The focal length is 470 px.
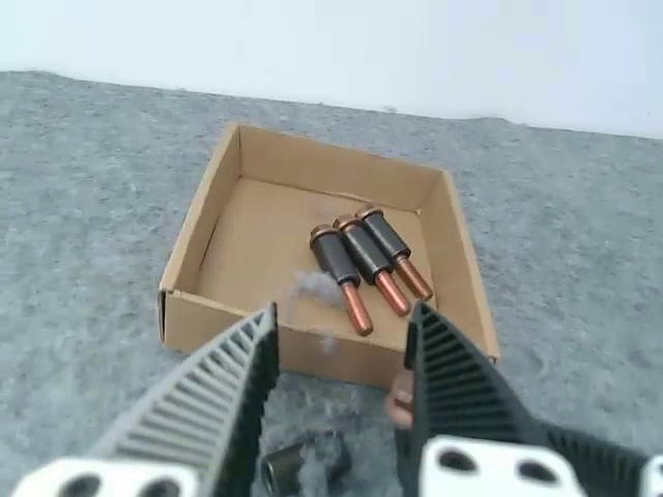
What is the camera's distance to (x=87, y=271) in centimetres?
23.8

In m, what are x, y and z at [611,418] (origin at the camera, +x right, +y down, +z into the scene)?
(0.140, 0.085, 0.234)

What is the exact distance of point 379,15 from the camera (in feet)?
1.272

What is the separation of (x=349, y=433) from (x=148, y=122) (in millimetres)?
267

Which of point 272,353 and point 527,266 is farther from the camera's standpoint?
point 527,266

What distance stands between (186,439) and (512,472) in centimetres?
5.4

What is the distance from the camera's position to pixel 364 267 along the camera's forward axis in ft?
0.862

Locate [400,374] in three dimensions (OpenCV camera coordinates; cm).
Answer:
(3.0, 5.5, 20.8)

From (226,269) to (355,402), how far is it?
0.097 metres

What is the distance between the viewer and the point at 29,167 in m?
0.287

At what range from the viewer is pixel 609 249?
338 millimetres

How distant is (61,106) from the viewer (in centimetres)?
33.9

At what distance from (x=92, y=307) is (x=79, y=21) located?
0.242m

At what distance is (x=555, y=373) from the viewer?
9.68 inches

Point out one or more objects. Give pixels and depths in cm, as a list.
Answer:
- empty sleeve [299,467]: 17.5 cm
- grey carpet [83,175]: 29.0 cm

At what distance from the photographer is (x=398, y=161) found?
0.307 m

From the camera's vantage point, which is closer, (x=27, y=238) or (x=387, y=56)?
(x=27, y=238)

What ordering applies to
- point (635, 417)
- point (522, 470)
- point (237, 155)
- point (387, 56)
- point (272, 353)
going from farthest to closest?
point (387, 56) > point (237, 155) > point (635, 417) > point (272, 353) > point (522, 470)
